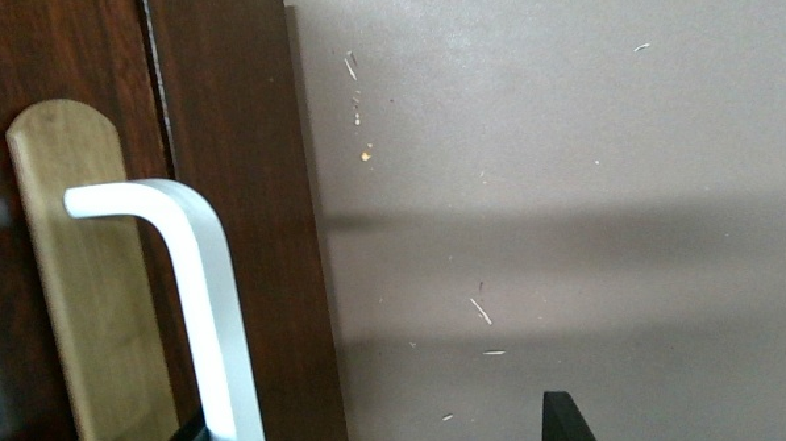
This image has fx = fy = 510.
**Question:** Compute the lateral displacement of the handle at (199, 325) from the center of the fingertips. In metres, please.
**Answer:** 0.042 left

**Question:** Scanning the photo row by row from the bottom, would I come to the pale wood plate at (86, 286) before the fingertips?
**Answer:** no

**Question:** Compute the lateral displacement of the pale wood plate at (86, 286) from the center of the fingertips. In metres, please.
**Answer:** 0.073 left

